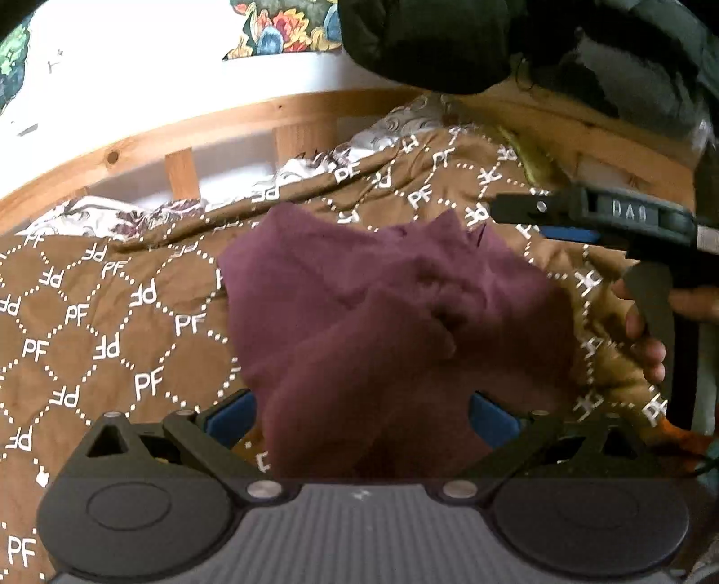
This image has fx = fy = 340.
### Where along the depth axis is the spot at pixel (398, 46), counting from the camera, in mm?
302

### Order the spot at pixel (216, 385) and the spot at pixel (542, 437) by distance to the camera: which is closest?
spot at pixel (542, 437)

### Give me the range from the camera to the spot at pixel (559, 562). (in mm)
34

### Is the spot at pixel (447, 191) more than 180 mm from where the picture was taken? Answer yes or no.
Yes

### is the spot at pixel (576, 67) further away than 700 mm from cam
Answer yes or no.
No

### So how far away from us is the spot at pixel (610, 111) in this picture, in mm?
302

